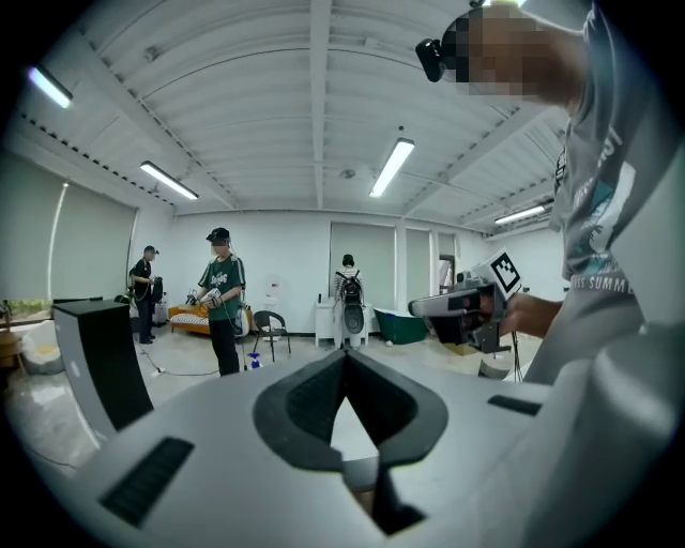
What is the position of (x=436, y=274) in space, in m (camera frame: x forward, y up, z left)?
(3.610, -0.056, -2.244)

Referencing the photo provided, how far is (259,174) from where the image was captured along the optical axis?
2.164 metres

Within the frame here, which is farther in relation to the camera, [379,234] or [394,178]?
[379,234]

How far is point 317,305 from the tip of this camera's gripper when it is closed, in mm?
2680

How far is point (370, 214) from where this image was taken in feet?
11.384

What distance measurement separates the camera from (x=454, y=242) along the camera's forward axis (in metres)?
3.851

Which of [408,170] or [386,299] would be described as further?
[386,299]

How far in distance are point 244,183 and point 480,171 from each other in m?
3.794

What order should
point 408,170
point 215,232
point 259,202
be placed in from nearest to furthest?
point 215,232
point 408,170
point 259,202

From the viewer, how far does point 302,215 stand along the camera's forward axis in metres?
3.254

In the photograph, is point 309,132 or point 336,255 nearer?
point 309,132

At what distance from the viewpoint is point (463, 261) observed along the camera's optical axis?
12.293 feet

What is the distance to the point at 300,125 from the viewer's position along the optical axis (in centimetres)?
133.7

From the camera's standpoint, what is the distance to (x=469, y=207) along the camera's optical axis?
9.460ft

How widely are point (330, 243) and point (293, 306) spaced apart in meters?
1.482

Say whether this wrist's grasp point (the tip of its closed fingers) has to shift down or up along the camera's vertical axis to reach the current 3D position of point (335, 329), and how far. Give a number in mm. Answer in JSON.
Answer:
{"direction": "down", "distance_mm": 856}

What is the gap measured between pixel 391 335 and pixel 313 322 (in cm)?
153.7

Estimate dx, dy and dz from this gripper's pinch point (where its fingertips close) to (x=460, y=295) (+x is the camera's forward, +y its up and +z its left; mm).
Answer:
(88, 20, -157)

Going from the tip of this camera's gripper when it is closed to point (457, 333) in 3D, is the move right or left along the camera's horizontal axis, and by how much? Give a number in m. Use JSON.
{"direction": "right", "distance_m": 0.180}

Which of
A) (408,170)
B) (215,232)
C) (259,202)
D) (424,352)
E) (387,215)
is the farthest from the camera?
(387,215)

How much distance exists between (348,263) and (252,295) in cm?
207.9

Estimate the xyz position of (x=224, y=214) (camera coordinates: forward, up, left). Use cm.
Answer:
(301.8, 128.1, 263.6)

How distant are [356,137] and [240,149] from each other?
146.1cm

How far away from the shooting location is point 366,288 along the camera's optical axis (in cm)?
344.4

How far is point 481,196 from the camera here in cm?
210.1

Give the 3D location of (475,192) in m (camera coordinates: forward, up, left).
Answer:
(2.294, 1.465, -2.417)

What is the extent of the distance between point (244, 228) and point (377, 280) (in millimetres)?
3077
